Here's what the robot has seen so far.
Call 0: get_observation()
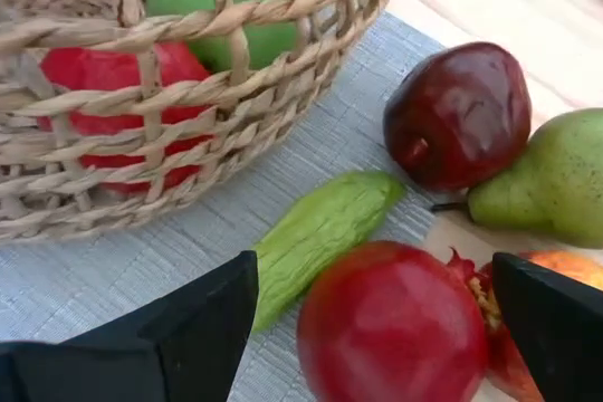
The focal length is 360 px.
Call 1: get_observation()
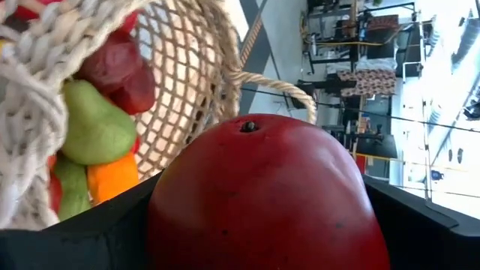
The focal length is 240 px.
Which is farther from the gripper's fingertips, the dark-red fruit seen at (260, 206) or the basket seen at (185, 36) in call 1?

the basket

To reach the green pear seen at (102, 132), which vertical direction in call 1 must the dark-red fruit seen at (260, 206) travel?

up

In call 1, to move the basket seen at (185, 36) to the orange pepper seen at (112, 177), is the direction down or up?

down

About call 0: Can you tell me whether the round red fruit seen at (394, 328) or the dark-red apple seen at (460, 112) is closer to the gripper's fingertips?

the round red fruit

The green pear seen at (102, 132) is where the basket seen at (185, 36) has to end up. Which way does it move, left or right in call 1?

left

